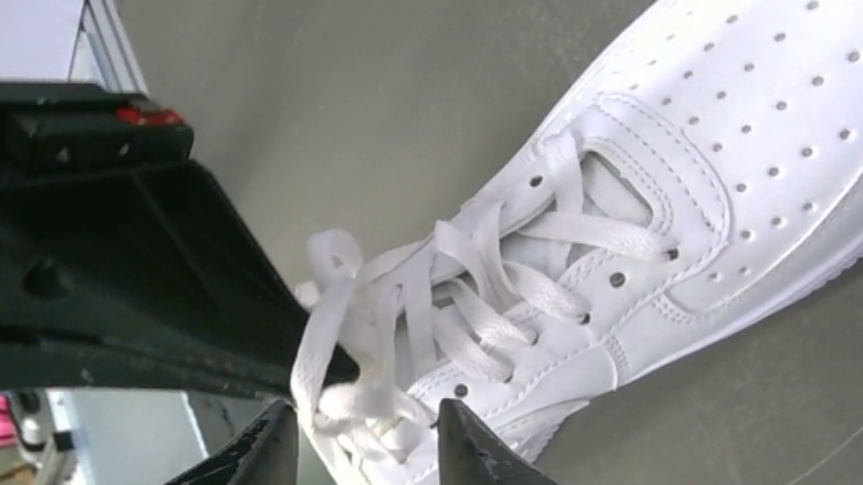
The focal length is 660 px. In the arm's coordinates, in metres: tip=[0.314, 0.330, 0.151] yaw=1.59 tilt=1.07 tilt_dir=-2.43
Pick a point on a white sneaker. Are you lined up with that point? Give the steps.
White sneaker: pixel (726, 159)
Spot straight below the gripper: (490, 385)
Offset right in the image ≈ 0.047 m
Offset up in the image ≈ 0.058 m
Image right, in the arm's axes = (cos(yaw), sin(yaw)) = (cos(1.59), sin(1.59)) = (-0.019, 1.000)
Image up, in the arm's axes = (-sin(yaw), cos(yaw)) = (-1.000, -0.019)
Move = offset right * image right + offset up * image up = 0.047 * (-0.019, 1.000) + 0.058 * (-1.000, -0.019) = (-0.059, 0.046) m
Target = tip + move = (0.314, 0.330) + (-0.059, 0.046) = (0.255, 0.376) m
Length of the move = sqrt((-0.059)^2 + 0.046^2) = 0.075 m
Lined up (within 0.02 m)? 0.075 >= 0.02, so no
